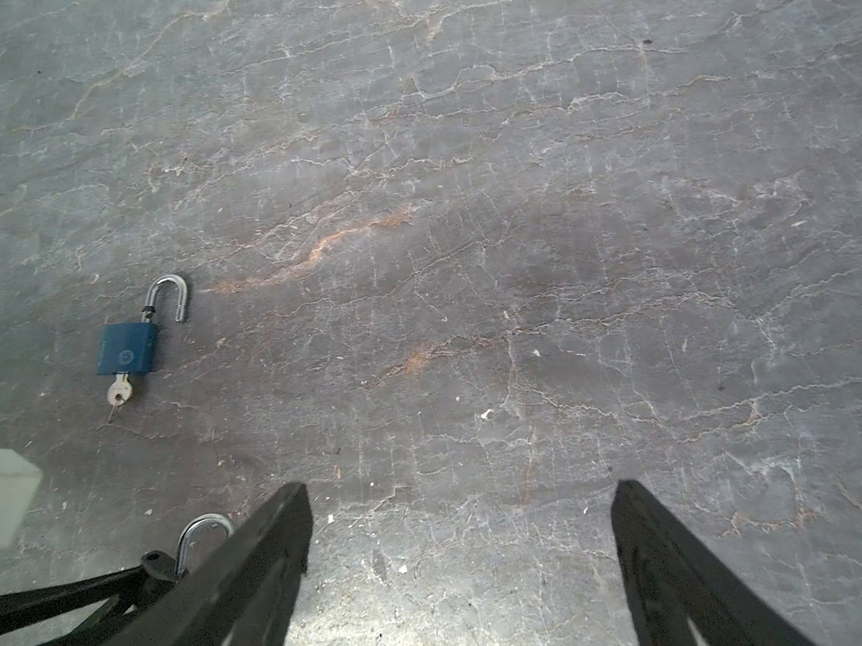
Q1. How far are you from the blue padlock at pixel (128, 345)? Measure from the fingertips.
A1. It measures 306 millimeters.

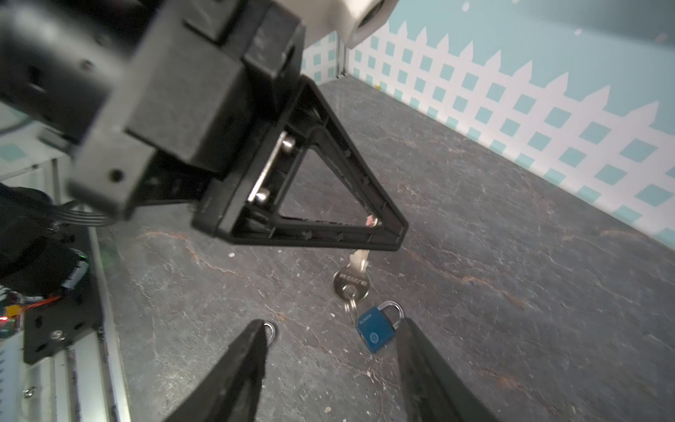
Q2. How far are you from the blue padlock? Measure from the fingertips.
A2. It measures 219 millimeters.

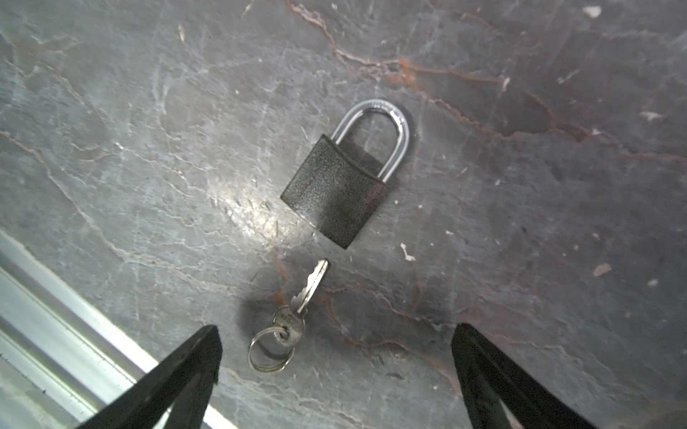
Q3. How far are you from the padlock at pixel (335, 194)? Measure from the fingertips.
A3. It measures 55 millimeters.

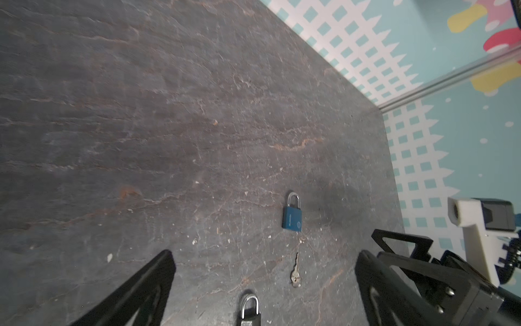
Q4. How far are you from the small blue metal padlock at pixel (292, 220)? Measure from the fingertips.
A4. It measures 226 millimeters.

